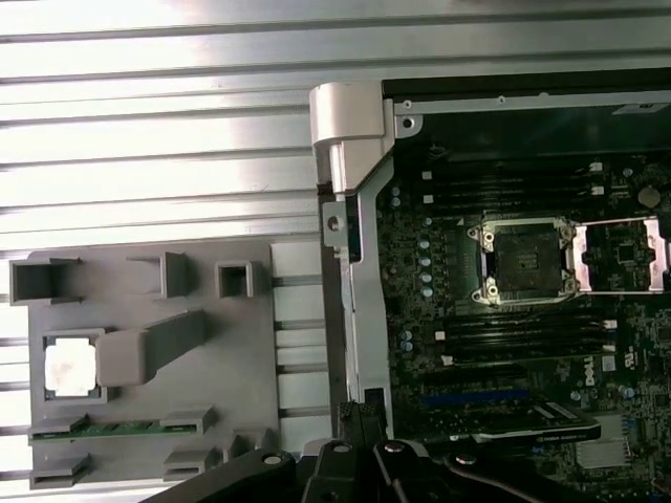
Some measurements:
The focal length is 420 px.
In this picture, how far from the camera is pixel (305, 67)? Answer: 38.7 centimeters.
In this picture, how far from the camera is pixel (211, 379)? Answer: 37.0 centimeters.
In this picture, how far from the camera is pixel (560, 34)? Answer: 39.5 centimeters.
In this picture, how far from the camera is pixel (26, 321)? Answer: 37.5 centimeters.
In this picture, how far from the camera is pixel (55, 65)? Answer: 38.2 centimeters.
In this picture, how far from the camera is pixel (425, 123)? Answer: 22.6 centimeters.
